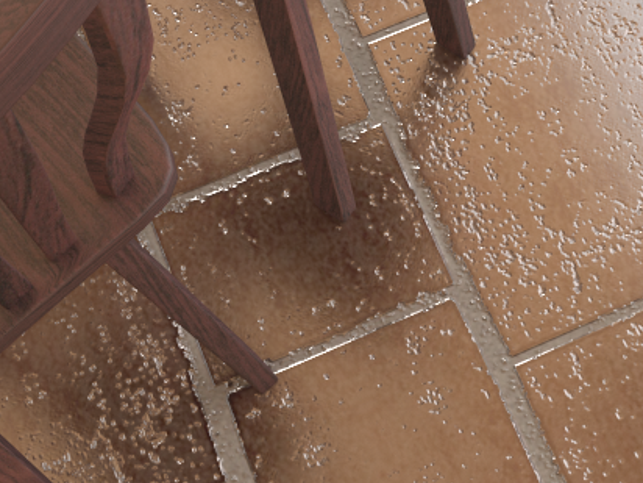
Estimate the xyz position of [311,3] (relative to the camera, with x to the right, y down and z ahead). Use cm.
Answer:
(-2, -36, 206)

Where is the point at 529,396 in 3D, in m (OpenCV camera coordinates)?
(0.28, 0.21, 1.89)

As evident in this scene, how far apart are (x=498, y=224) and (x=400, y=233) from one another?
0.46 ft

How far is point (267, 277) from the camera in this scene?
195 cm

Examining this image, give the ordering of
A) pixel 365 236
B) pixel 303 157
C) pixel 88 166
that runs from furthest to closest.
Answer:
pixel 365 236
pixel 303 157
pixel 88 166

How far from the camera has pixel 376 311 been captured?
6.34 feet

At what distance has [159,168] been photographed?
1100mm

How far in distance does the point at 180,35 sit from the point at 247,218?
0.99 ft

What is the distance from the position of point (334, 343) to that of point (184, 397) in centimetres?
22

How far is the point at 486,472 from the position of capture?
187 centimetres

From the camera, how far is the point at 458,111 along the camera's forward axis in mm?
2001

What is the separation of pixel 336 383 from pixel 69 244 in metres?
0.88

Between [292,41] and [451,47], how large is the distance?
0.54 meters

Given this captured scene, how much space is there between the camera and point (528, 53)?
2019mm

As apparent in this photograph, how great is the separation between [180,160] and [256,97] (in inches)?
5.7

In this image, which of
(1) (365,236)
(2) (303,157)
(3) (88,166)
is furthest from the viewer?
(1) (365,236)

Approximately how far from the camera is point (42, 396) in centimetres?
193

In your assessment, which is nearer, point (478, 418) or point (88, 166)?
point (88, 166)

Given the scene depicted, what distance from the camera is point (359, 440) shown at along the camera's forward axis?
6.20 feet

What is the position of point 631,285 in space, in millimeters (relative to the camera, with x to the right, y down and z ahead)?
(431, 61, 1921)

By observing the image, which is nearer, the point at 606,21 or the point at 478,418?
the point at 478,418

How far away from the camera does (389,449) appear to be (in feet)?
6.18

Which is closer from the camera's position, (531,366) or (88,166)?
(88,166)
